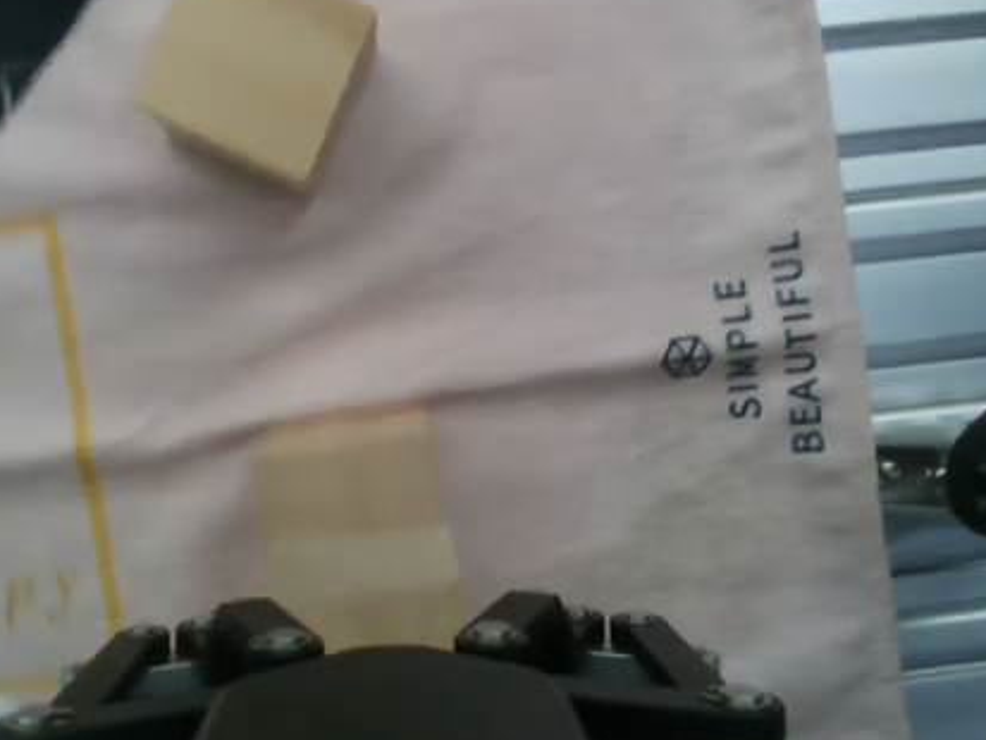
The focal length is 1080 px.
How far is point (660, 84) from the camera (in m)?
0.401
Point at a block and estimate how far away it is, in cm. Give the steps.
Pixel: (261, 56)
Edges: (163, 22), (348, 106)
Size in the image = sqrt((348 - 163)**2 + (106 - 22)**2) = 203 px
Physical size ~ 6.3 cm
Depth = focal length * physical size / size in the image = 1080 * 6.3 / 203 = 33.5 cm
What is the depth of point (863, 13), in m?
0.406
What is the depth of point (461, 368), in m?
0.404
